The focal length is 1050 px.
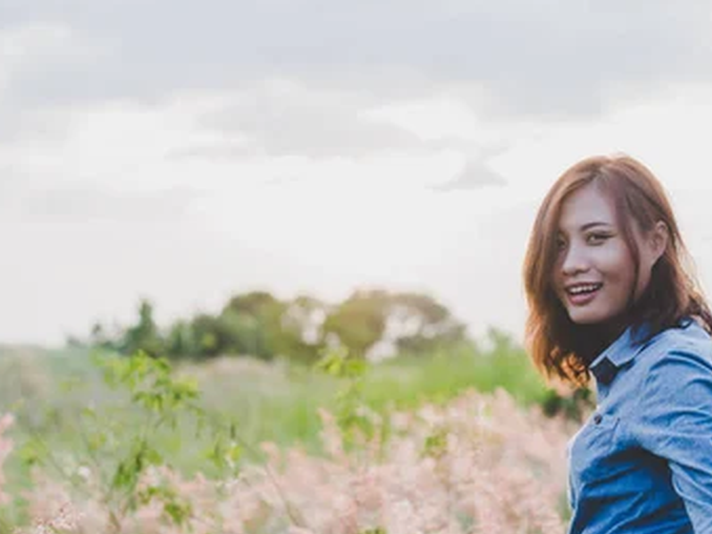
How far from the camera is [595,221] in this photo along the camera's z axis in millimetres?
2660

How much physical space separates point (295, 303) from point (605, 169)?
25.5 m

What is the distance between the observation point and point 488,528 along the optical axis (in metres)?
3.55

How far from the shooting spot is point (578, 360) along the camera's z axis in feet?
10.4

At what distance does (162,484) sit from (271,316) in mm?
23981

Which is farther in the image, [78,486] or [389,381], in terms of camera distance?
[389,381]

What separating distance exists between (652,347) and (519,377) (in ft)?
33.1

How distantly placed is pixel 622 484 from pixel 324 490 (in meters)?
2.68

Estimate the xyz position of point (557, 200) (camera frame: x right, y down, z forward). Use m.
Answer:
(0.54, -0.18, 2.77)

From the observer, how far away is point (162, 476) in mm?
4995

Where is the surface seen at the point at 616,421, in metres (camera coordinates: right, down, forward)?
(0.59, 0.35, 2.34)

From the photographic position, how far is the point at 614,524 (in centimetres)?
236

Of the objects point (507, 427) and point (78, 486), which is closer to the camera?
point (78, 486)

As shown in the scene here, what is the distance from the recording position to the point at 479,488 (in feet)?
13.6

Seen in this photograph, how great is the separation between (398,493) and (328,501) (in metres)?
0.34

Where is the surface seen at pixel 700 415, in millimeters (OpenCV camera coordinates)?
(719, 309, 2129)

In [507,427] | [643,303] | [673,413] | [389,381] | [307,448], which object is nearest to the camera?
[673,413]

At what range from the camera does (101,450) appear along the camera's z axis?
5.78 meters

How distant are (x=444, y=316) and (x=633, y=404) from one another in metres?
25.6

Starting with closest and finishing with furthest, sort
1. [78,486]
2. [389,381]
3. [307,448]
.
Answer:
[78,486]
[307,448]
[389,381]

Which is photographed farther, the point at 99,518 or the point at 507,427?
the point at 507,427

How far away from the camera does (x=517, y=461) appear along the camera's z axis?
6618 mm

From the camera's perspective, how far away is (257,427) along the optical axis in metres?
10.7
